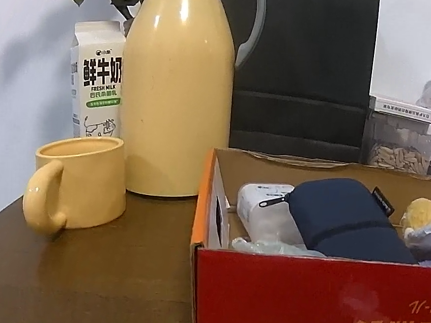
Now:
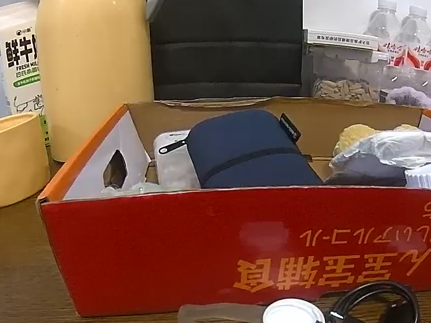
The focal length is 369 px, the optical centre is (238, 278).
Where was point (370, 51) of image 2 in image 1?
[427, 124]
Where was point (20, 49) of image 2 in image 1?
[97, 70]
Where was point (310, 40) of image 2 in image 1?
[377, 108]
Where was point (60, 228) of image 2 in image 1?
[210, 274]
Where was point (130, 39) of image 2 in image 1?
[218, 83]
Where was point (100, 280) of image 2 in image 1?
out of view
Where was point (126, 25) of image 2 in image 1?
[216, 69]
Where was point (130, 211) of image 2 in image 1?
[283, 269]
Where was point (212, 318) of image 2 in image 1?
out of view
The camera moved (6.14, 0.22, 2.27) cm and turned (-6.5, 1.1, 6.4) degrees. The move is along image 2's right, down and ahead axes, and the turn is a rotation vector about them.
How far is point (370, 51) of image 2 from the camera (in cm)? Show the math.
Match in image 1: (427, 124)
Lens distortion: too large to triangulate
Estimated depth: about 41.1 cm
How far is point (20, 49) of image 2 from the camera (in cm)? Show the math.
Match in image 1: (97, 70)
Lens distortion: too large to triangulate
Estimated depth: about 36.0 cm
